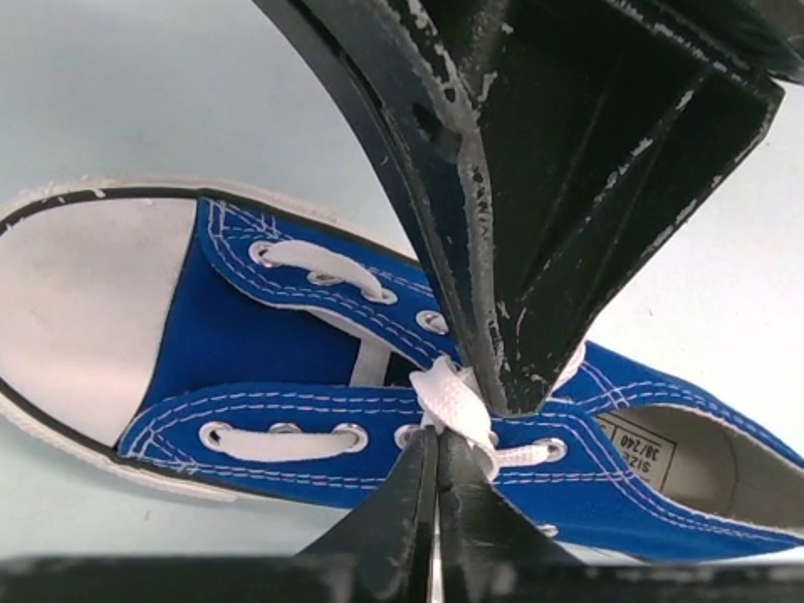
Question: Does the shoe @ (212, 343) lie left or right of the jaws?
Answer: left

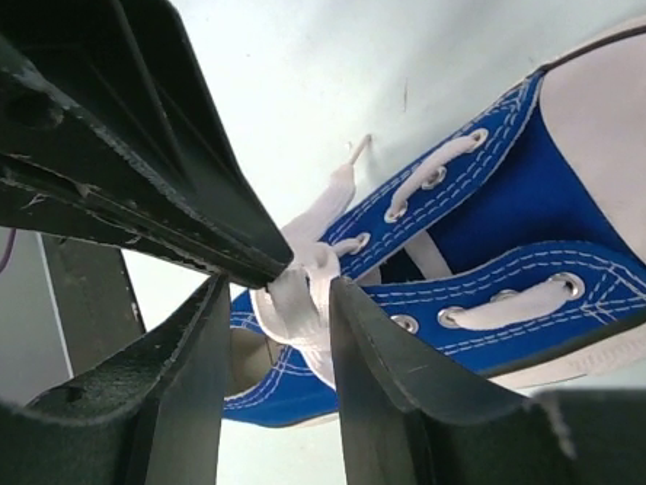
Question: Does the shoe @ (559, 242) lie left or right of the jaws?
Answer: right

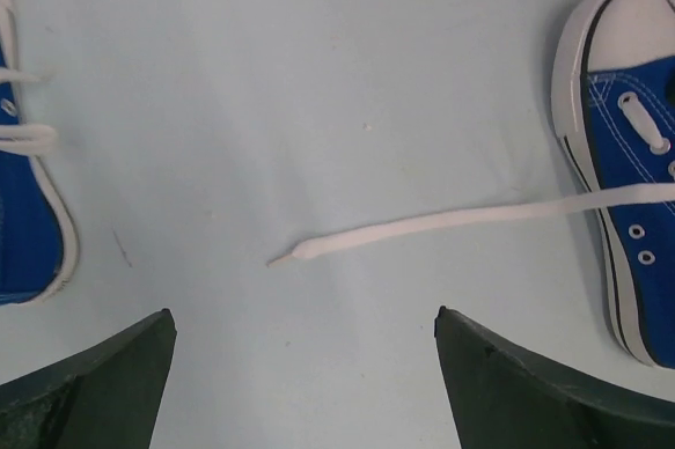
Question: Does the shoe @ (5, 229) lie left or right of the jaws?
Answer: left

